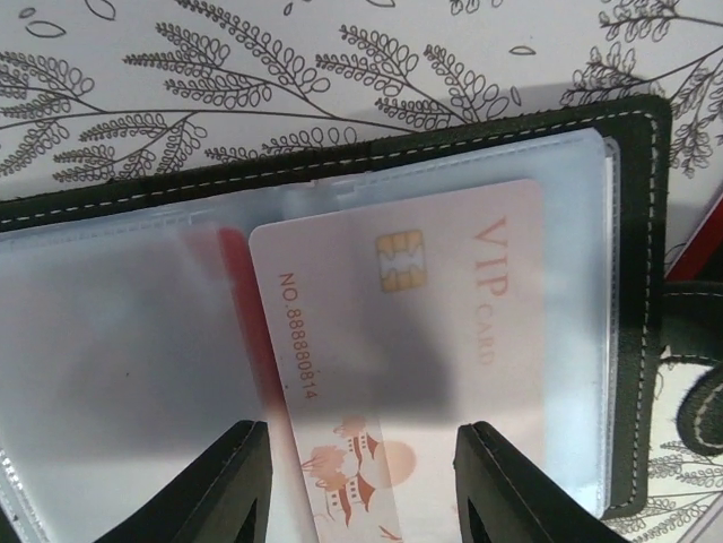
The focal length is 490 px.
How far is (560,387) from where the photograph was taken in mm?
109

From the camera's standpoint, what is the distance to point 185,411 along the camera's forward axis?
0.102 meters

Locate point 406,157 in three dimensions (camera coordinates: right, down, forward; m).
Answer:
(0.008, -0.021, 0.092)

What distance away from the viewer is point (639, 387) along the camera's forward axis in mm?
114

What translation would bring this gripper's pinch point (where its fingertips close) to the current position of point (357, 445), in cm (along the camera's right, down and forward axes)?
(-0.2, 0.3, 0.8)

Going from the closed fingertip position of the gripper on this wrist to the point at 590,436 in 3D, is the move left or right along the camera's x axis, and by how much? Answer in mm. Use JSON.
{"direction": "right", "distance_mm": 54}

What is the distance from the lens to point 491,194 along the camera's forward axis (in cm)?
9.0

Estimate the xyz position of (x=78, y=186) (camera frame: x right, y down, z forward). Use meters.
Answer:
(-0.054, -0.016, 0.092)

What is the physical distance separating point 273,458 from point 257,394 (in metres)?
0.016

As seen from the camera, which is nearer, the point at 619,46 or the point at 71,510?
the point at 619,46

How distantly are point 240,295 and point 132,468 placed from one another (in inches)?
1.95

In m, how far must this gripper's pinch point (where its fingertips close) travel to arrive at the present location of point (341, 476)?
0.016

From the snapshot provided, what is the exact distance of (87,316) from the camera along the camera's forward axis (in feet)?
0.312

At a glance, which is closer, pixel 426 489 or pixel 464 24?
pixel 464 24

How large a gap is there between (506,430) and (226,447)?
0.062 meters

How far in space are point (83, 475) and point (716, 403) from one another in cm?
12.7

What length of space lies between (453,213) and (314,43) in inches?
1.56

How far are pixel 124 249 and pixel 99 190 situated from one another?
1.2 centimetres

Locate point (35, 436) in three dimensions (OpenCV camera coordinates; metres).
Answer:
(-0.071, 0.036, 0.105)

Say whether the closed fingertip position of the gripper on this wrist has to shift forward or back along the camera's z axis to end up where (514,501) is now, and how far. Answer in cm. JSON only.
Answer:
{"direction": "back", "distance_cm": 3.1}

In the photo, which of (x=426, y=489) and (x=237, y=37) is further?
(x=426, y=489)

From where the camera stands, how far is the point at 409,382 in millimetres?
101

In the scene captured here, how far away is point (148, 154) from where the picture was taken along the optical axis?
0.298ft

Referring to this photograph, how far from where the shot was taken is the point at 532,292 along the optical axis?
9.9 centimetres

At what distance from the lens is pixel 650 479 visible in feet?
0.429
